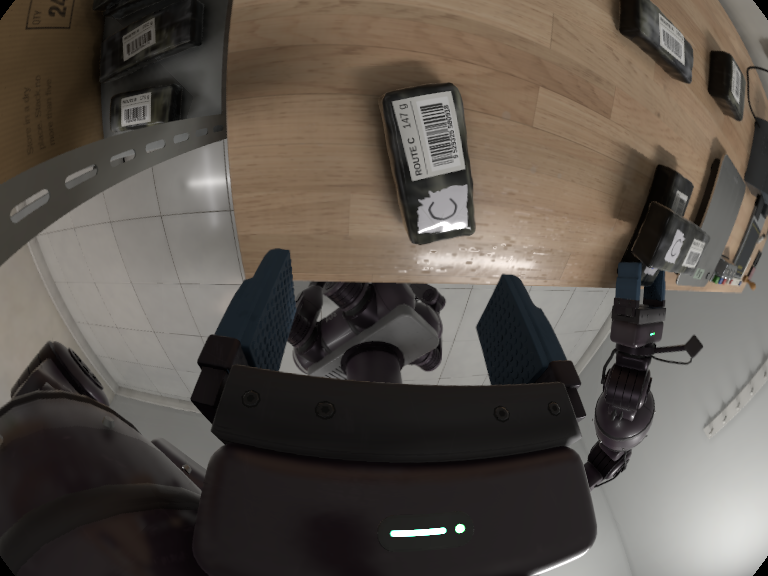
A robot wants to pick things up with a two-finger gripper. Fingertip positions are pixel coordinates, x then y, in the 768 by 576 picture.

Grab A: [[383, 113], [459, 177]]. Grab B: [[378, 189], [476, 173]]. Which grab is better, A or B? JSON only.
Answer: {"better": "B", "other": "too_narrow"}

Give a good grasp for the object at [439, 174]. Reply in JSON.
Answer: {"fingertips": [[377, 172], [471, 154]]}

